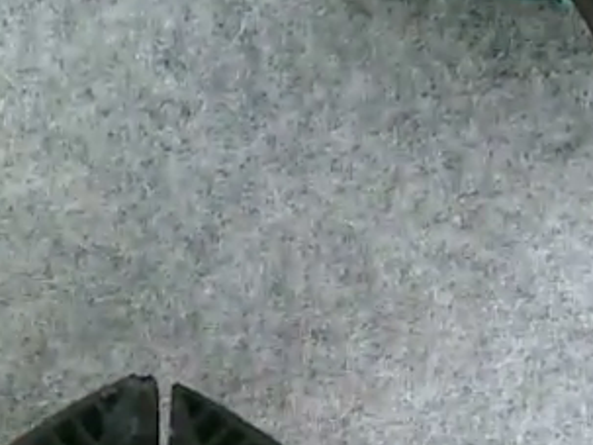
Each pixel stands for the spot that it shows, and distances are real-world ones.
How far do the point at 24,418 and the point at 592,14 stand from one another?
16.6cm

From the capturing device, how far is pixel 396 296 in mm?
237

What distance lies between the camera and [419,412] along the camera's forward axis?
0.246 m

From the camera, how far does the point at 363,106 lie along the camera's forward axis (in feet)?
0.733

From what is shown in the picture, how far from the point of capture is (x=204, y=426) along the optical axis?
4.88 inches

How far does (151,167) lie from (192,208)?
0.015 m

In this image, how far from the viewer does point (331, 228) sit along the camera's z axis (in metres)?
0.230

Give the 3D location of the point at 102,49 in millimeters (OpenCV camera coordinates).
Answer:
(-46, -41, 209)

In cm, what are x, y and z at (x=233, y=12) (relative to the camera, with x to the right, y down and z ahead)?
(-1.5, -5.0, 21.3)

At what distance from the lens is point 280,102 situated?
220 millimetres

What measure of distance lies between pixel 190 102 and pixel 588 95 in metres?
0.101

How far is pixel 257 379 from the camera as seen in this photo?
23.6 cm

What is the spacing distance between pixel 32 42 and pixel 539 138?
5.08 inches

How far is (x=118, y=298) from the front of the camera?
224 millimetres

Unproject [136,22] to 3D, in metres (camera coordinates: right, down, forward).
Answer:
(-0.038, -0.047, 0.209)

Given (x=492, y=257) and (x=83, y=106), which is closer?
(x=83, y=106)

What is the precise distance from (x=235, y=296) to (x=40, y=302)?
0.165ft

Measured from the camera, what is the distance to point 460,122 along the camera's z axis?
22.9cm

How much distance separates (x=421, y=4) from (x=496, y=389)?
0.106m

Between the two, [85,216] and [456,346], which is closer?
[85,216]
